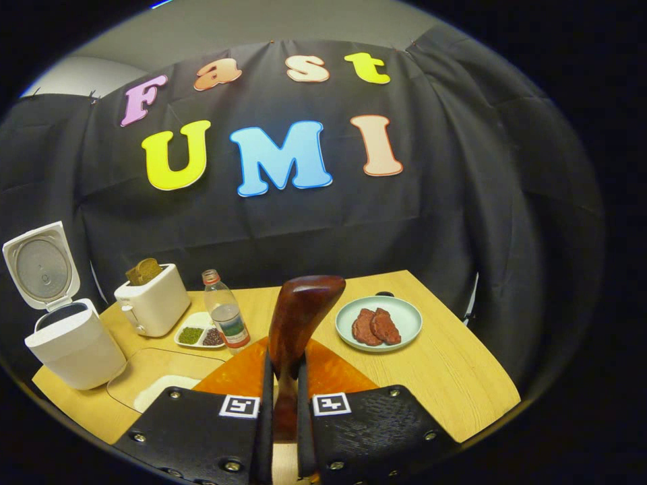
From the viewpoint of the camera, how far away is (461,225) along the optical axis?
0.698 m

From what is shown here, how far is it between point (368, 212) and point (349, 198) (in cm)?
9.3

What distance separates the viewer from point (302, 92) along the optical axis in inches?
26.42

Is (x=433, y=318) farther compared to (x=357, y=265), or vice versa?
(x=357, y=265)

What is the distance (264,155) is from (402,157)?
524mm

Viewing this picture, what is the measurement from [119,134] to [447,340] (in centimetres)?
142.2

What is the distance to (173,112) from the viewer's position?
0.591 metres

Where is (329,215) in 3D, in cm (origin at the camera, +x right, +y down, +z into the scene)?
(2.2, -10.8, 77.6)

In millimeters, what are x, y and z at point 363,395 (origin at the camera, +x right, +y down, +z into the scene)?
(21, 70, 67)

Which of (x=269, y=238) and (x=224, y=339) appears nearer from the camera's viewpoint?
(x=224, y=339)

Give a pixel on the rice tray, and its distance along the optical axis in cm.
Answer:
(153, 377), 25.9 cm

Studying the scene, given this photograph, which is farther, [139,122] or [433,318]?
[139,122]

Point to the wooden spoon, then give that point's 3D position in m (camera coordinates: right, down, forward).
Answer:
(298,316), at (-0.010, 0.037, 0.089)

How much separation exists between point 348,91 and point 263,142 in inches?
17.41

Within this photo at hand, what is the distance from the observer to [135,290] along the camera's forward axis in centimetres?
36.6

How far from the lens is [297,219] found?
2.520ft

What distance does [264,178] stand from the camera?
0.728 meters

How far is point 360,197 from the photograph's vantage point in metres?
0.773

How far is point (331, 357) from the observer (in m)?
0.110

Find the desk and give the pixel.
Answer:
[450,370]
